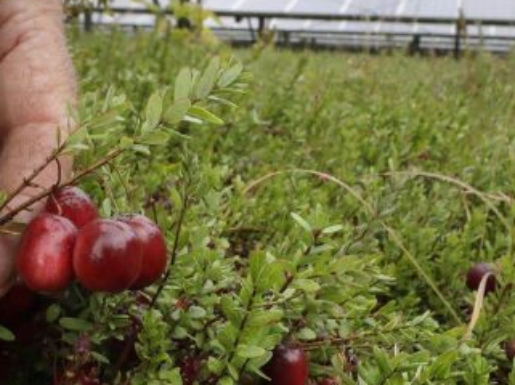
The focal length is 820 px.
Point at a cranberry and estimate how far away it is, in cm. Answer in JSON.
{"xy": [47, 254], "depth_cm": 18.4}
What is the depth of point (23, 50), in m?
0.255
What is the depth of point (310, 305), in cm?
21.5
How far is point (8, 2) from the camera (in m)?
0.261
